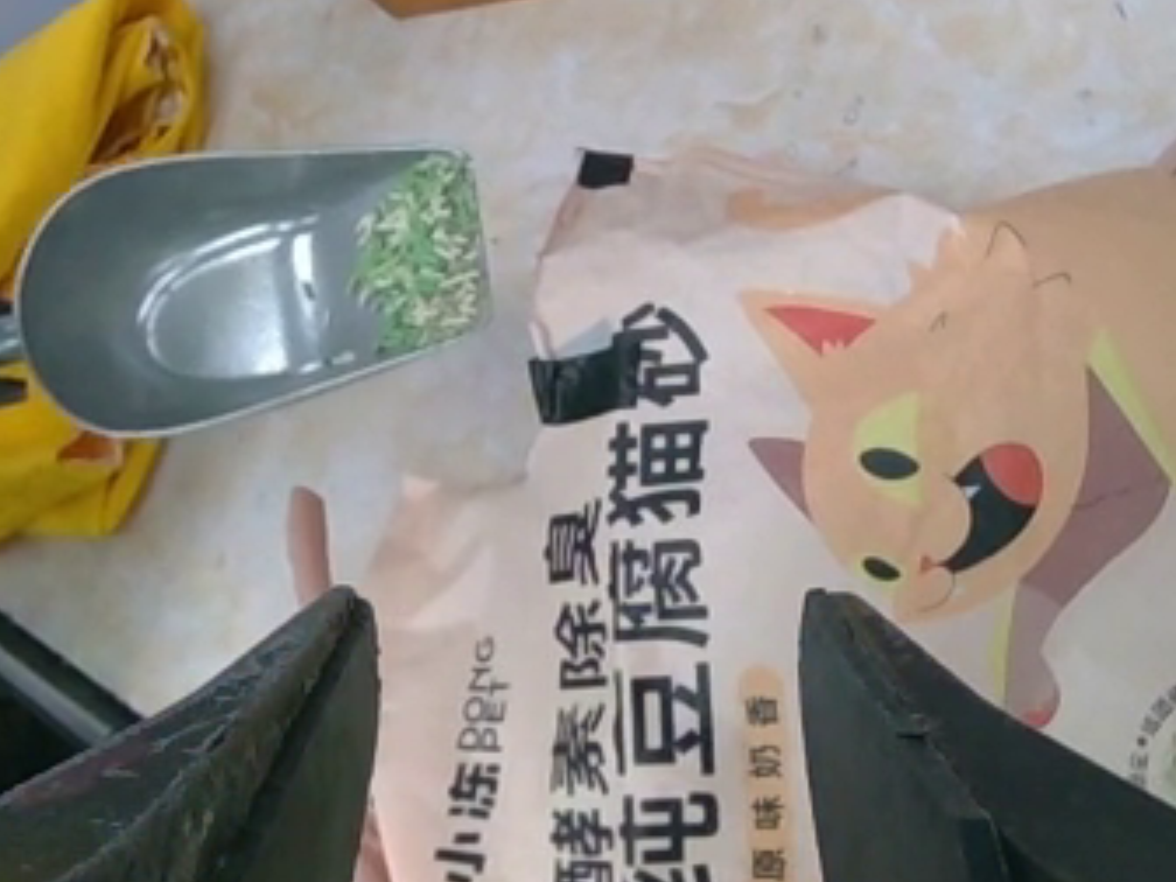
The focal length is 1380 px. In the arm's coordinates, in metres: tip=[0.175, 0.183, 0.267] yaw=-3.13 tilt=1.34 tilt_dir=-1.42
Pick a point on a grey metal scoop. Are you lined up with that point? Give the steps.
Grey metal scoop: at (190, 295)
Going straight down, the gripper lands at: (1114, 864)
Gap right in the image: about -0.222 m
Gap up in the image: about 0.167 m
Image right, in the arm's axes = (cos(yaw), sin(yaw)) = (cos(-3.13), sin(-3.13)) = (-1.000, -0.012)
Image up, in the arm's axes = (-sin(yaw), cos(yaw)) = (0.012, -1.000)
Move = gap right * image right + gap up * image up = -0.222 * (-1.000, -0.012) + 0.167 * (0.012, -1.000) = (0.224, -0.164) m
New position = tip + move = (0.175, 0.183) + (0.224, -0.164) = (0.399, 0.019) m
Distance to move = sqrt(0.224^2 + (-0.164)^2) = 0.278 m
Lined up (within 0.02 m)? 0.278 >= 0.02, so no
